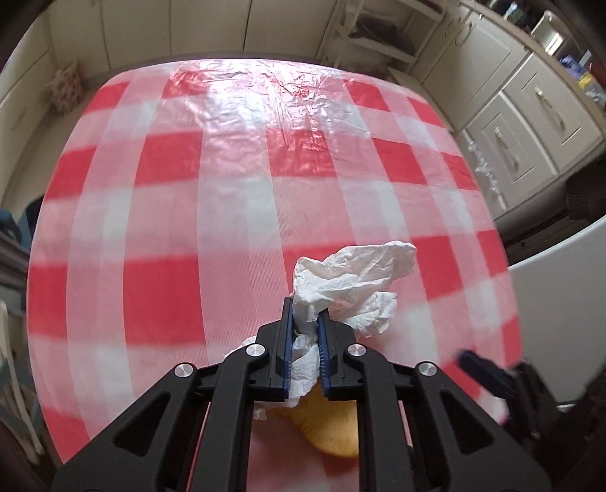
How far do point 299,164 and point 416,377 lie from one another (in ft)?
0.550

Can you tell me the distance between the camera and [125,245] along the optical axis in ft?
0.412

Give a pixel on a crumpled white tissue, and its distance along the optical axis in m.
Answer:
(352, 288), 0.110 m

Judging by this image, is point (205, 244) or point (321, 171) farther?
point (321, 171)

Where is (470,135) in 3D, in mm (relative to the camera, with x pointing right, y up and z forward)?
(593, 391, 592)

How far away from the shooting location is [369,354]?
74 mm

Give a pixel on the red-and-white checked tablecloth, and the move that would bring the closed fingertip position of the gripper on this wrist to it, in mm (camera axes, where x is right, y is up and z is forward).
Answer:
(227, 189), offset (-53, 76, 29)

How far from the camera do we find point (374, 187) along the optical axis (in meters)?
0.194

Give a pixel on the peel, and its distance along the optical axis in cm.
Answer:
(330,432), 9.3 cm

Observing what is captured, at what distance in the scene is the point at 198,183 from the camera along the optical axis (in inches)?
6.10

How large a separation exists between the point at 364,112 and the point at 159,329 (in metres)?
0.288

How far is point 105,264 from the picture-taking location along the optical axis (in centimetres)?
11.6

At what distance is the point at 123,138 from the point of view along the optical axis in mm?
149

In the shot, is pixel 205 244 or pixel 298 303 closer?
pixel 298 303

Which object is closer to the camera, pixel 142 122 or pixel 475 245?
pixel 142 122

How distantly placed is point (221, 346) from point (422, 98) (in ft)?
1.444

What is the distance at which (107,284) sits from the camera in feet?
0.370

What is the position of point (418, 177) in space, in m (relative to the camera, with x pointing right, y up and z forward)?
(0.123, 0.073, 0.217)

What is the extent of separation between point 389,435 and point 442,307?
0.536 ft

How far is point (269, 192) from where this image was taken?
0.167 m
